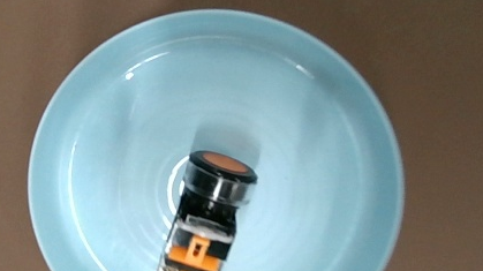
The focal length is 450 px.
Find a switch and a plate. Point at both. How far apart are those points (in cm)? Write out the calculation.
Switch: pixel (208, 225), depth: about 20.7 cm
Plate: pixel (88, 108), depth: about 22.5 cm
Difference in the image plane: about 8.2 cm
Depth difference = 22.5 - 20.7 = 1.8 cm
Straight-line distance = sqrt(difference in the image plane^2 + depth difference^2) = sqrt(8.2^2 + 1.8^2) = 8.4 cm
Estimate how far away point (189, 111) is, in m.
0.225
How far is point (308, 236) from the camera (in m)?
0.237
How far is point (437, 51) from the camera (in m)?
0.214
